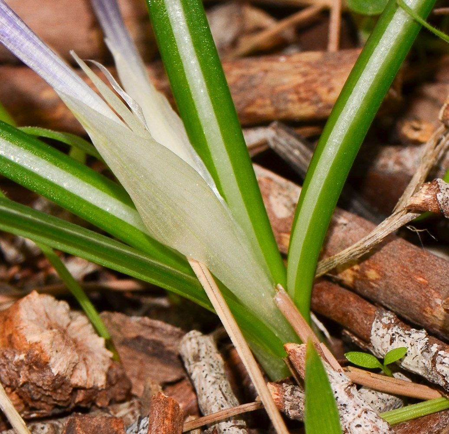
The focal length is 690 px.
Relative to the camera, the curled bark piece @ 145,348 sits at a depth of 10.2 centimetres.
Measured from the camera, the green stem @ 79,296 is 9.6 centimetres away.
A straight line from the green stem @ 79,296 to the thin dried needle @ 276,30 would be 6.8 centimetres long.
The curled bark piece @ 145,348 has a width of 0.9 centimetres.
